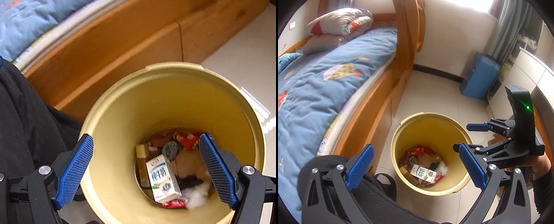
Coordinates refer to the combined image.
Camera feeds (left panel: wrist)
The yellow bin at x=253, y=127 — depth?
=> Estimated at 8.4 inches.
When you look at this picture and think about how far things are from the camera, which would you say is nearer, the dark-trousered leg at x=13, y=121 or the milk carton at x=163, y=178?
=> The dark-trousered leg is nearer the lens.
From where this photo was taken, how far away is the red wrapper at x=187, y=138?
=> It's 17.7 inches away.
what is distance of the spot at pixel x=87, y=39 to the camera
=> Looks like 11.7 inches.
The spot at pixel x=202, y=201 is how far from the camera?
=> 13.6 inches from the camera.
